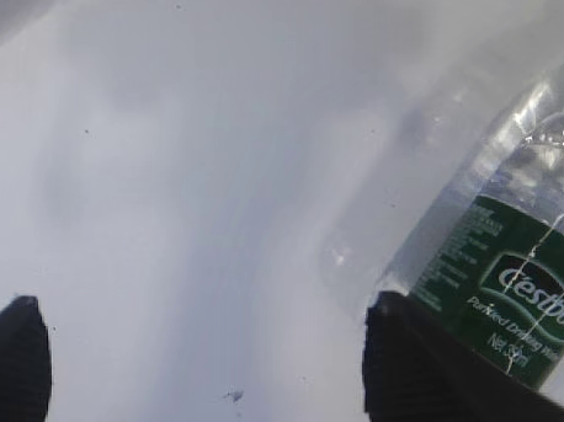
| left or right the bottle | right |
